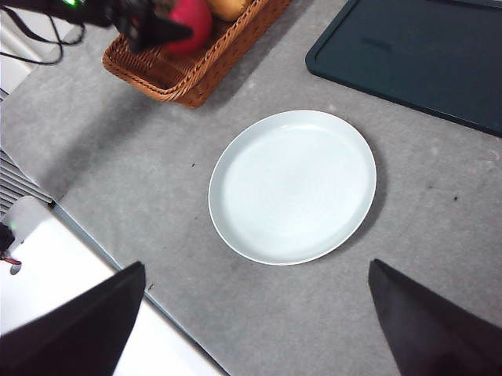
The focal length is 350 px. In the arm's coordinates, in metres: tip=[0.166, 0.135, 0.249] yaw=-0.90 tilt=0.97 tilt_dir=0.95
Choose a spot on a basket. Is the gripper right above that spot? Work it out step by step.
Basket: at (232, 39)
Spot straight below the gripper: (354, 350)
Offset right in the picture ≈ -0.093 m
Offset up in the picture ≈ 0.359 m
Picture right, in the arm's axes = (cos(yaw), sin(yaw)) = (cos(-0.90), sin(-0.90)) = (0.622, -0.783)
Picture up, in the arm's axes = (-sin(yaw), cos(yaw)) = (0.783, 0.622)
Move = offset right × picture right + offset up × picture up = -0.093 × (0.622, -0.783) + 0.359 × (0.783, 0.622) = (0.223, 0.296) m
New position = tip + move = (0.166, 0.135) + (0.223, 0.296) = (0.389, 0.431) m
Length of the move = √(0.223² + 0.296²) = 0.371 m
Lined up (within 0.02 m)? 0.371 ≥ 0.02, so no
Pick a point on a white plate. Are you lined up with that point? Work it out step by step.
White plate: at (293, 183)
Spot straight below the gripper: (354, 350)
Offset right in the picture ≈ -0.041 m
Offset up in the picture ≈ 0.169 m
Picture right, in the arm's axes = (cos(yaw), sin(yaw)) = (cos(-0.90), sin(-0.90)) = (0.622, -0.783)
Picture up, in the arm's axes = (-sin(yaw), cos(yaw)) = (0.783, 0.622)
Move = offset right × picture right + offset up × picture up = -0.041 × (0.622, -0.783) + 0.169 × (0.783, 0.622) = (0.107, 0.137) m
New position = tip + move = (0.166, 0.135) + (0.107, 0.137) = (0.273, 0.272) m
Length of the move = √(0.107² + 0.137²) = 0.174 m
Lined up (within 0.02 m)? 0.174 ≥ 0.02, so no
